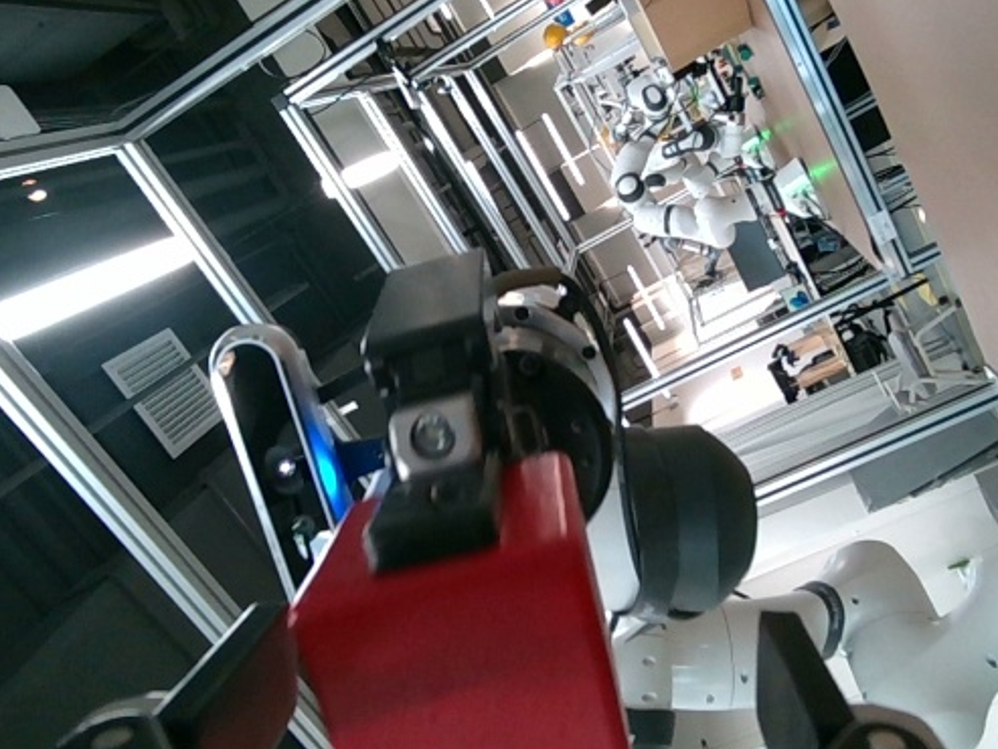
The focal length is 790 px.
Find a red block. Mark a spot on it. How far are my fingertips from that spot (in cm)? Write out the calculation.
Where the fingertips would meet: at (532, 624), depth ≈ 16.4 cm
Red block: at (460, 671), depth ≈ 13.3 cm
Ahead = object depth − fingertip depth = 13.3 − 16.4 = -3.1 cm
Right of the fingertips ≈ -1.0 cm
Down from the fingertips ≈ -0.3 cm
Total distance = √(ahead² + right² + down²) = √((-3.1)² + (-1.0)² + (-0.3)²) = 3.3 cm
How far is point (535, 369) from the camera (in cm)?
25.2
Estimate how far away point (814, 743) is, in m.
0.113
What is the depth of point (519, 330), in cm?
25.8
